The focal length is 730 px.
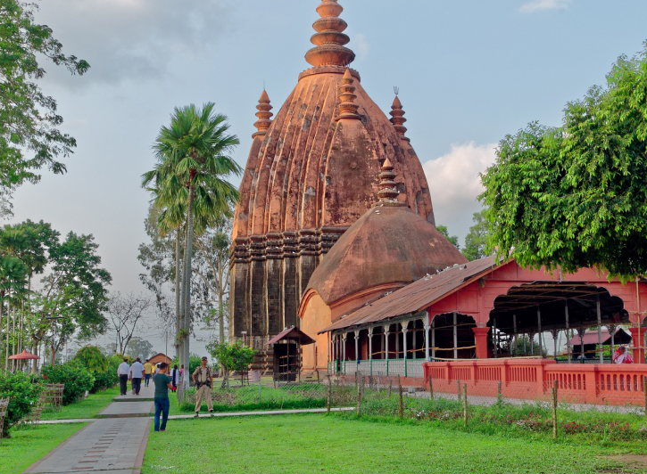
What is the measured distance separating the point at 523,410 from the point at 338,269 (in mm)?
26348

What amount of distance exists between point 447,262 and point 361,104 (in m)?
19.0

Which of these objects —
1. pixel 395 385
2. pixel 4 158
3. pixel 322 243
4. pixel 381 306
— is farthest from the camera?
pixel 322 243

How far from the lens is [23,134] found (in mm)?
10821

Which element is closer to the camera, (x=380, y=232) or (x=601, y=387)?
(x=601, y=387)

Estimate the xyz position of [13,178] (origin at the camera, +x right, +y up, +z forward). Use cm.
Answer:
(-444, 84, 1050)

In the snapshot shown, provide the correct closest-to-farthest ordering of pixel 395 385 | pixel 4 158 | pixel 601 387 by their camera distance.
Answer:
pixel 4 158
pixel 601 387
pixel 395 385

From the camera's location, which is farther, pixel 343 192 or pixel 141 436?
pixel 343 192

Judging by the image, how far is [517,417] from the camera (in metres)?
12.9

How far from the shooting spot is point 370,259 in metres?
38.7

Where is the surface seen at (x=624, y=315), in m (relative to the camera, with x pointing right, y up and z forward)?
(12.82, -3.37, 30.63)

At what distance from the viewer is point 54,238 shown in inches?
2303

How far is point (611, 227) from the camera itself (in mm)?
12013

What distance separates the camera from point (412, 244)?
1541 inches

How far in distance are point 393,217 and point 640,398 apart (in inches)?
1142

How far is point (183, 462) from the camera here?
34.9 feet

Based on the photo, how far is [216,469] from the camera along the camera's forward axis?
9939mm

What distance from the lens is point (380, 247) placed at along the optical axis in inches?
1538

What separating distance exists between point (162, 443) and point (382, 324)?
55.6 feet

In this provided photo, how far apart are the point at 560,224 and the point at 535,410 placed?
3353mm

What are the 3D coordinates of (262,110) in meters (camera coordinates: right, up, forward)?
(-5.15, 10.75, 61.82)

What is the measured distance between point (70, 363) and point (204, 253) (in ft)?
93.4

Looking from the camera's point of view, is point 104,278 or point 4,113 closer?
point 4,113
